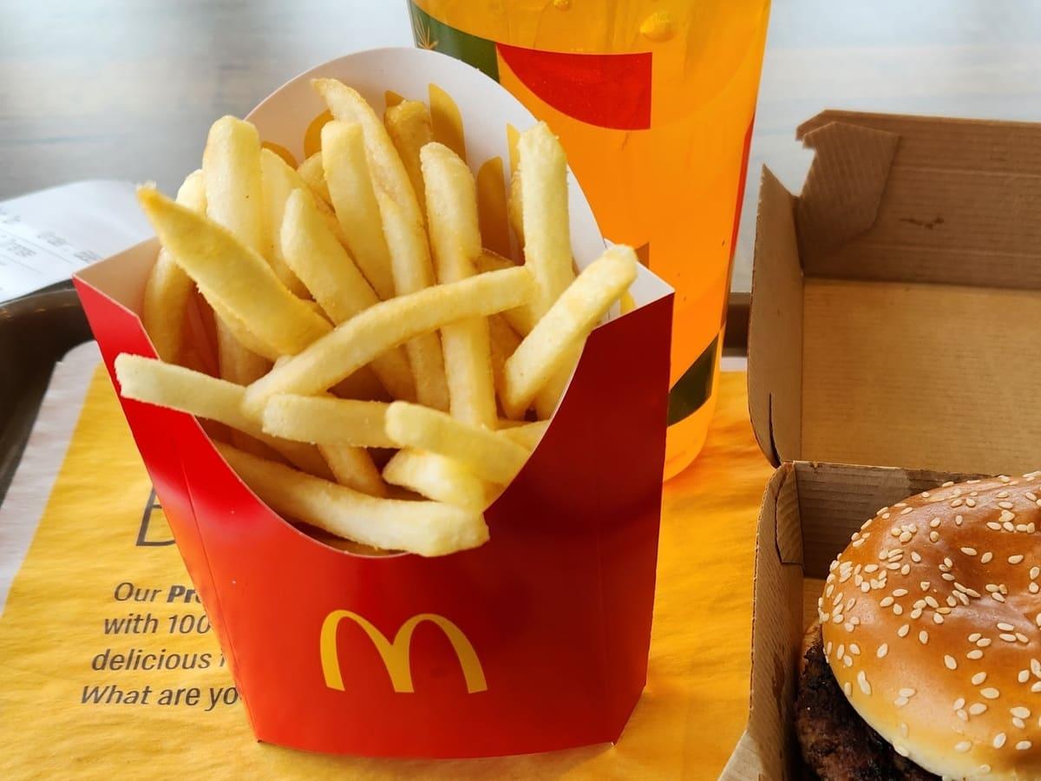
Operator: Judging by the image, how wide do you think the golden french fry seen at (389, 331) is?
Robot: 9 millimetres wide.
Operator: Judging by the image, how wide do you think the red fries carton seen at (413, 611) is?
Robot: 97 millimetres wide.
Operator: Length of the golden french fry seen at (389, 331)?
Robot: I'd put the golden french fry seen at (389, 331) at 59 millimetres.
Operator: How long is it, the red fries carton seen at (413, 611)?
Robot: Maybe 144 millimetres.
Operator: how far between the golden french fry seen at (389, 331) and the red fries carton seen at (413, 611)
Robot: Straight line: 57 millimetres.
